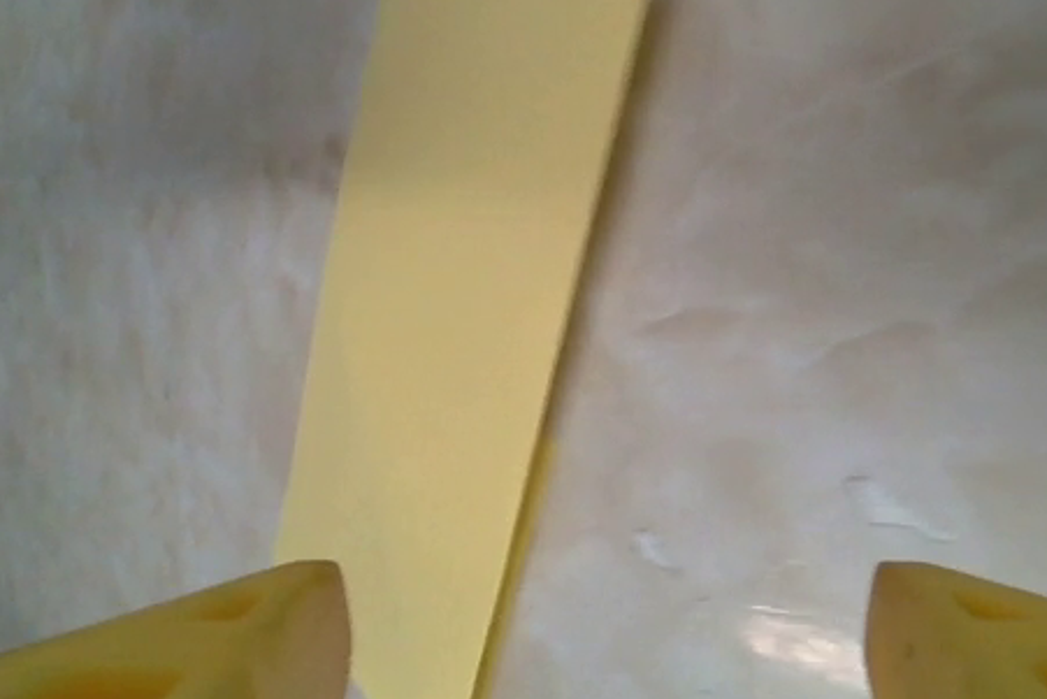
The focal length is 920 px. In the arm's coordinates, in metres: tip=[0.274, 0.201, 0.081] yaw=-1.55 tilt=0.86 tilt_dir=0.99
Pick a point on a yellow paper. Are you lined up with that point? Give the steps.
Yellow paper: at (502, 54)
Going straight down, the gripper lands at: (915, 484)
Error right in the image ≈ -0.095 m
Error up in the image ≈ 0.082 m
Image right, in the arm's axes = (cos(yaw), sin(yaw)) = (cos(-1.55), sin(-1.55)) = (0.021, -1.000)
Image up, in the arm's axes = (-sin(yaw), cos(yaw)) = (1.000, 0.021)
Move = error right * image right + error up * image up = -0.095 * (0.021, -1.000) + 0.082 * (1.000, 0.021) = (0.080, 0.097) m
New position = tip + move = (0.274, 0.201) + (0.080, 0.097) = (0.354, 0.298) m
Length of the move = sqrt(0.080^2 + 0.097^2) = 0.126 m
Lined up (within 0.02 m)? 0.126 >= 0.02, so no
